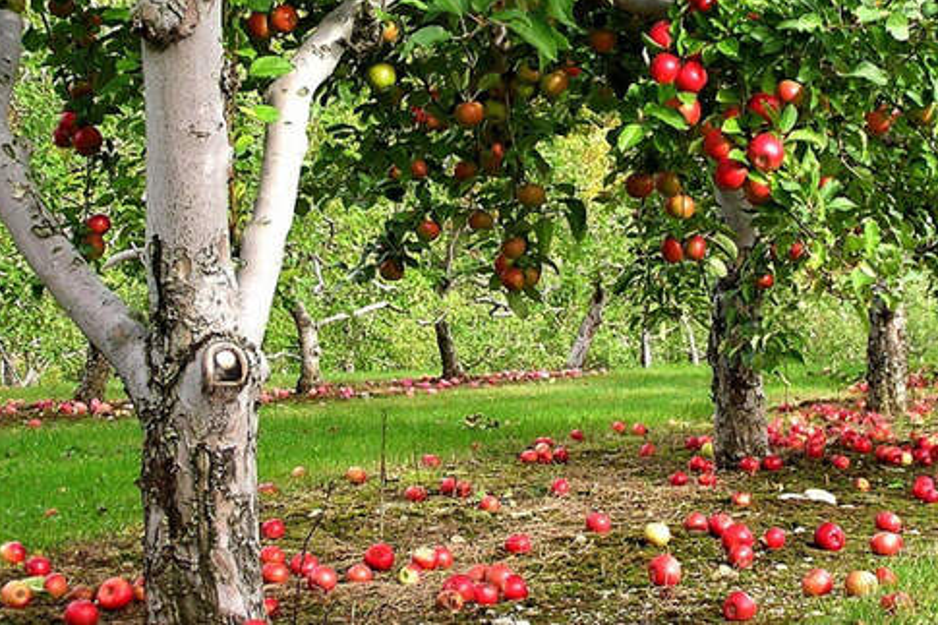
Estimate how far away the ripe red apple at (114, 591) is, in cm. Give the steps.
Edges: (95, 595), (133, 595)
Physical size ≈ 15.0 cm
Size in pixels = 133 - 95 = 38 px
Focal length ≈ 930 px
Distance = focal length × physical size / size in pixels = 930 × 15.0 / 38 = 367.1 cm
